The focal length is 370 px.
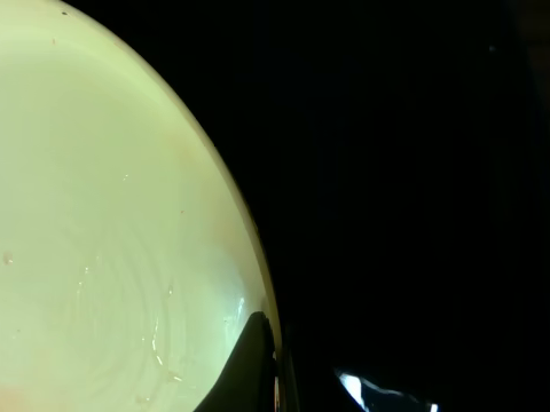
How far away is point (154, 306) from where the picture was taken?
11.1 cm

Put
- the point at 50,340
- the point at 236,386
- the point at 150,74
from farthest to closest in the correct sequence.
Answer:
1. the point at 50,340
2. the point at 150,74
3. the point at 236,386

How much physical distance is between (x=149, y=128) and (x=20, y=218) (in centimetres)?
5.7

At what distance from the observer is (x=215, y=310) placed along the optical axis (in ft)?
0.344

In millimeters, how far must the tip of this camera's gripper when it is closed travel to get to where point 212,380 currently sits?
27

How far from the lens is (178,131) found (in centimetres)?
10.0

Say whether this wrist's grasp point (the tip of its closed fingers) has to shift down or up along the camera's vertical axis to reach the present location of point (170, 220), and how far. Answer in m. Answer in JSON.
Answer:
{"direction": "up", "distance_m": 0.030}

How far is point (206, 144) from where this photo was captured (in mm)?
99

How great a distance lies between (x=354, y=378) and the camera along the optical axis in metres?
0.095

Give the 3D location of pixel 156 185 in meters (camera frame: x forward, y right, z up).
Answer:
(0.105, -0.034, 0.006)

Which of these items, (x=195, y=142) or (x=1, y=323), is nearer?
(x=195, y=142)

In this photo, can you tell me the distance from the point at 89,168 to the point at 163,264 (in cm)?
3.6

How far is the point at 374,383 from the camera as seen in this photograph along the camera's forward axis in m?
0.094

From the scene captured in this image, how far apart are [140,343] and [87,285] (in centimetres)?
2.5

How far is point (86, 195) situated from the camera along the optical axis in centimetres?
11.1

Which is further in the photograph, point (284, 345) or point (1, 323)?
point (1, 323)

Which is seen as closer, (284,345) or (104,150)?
(284,345)

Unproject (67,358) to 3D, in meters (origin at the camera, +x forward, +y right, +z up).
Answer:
(0.123, -0.070, -0.052)

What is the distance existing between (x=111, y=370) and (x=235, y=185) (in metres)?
0.075

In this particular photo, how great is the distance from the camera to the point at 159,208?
0.105m

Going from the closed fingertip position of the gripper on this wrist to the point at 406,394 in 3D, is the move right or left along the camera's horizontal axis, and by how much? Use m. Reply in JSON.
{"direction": "right", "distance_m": 0.035}

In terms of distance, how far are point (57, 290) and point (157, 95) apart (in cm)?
7.2

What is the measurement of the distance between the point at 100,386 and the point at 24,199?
6.6 centimetres

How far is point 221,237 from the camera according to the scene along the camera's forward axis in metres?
0.101

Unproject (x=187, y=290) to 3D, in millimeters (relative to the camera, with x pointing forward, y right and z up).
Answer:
(107, -25, -24)

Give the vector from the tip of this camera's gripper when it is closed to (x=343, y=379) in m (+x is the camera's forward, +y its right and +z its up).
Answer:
(0.001, 0.020, -0.010)

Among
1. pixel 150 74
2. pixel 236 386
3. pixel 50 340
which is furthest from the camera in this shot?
pixel 50 340
